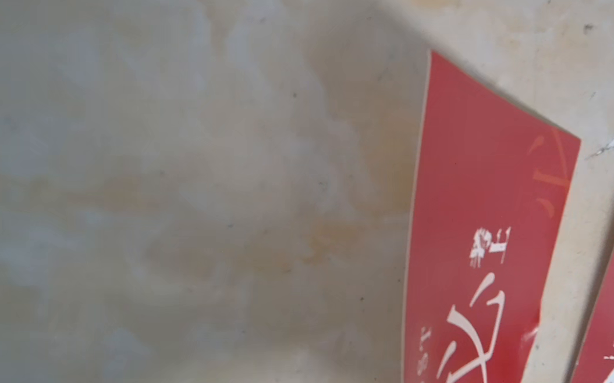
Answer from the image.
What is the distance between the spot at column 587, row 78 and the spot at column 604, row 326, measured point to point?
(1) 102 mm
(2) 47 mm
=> (1)
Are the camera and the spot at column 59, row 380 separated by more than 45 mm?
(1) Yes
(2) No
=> (1)
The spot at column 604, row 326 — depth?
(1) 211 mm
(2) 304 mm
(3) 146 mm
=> (3)
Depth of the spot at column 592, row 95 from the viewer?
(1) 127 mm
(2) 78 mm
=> (1)
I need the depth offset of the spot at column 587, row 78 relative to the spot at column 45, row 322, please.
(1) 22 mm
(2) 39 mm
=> (1)
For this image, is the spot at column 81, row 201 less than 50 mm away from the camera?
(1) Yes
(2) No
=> (2)
